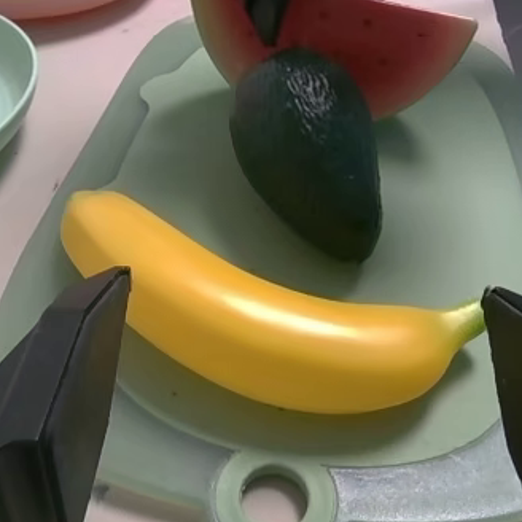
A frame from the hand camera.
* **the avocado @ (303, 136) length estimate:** 0.081 metres
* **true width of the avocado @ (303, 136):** 0.054 metres
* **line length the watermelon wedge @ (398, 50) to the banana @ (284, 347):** 0.157 metres
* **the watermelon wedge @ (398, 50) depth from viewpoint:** 0.273 metres
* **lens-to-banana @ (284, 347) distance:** 0.187 metres
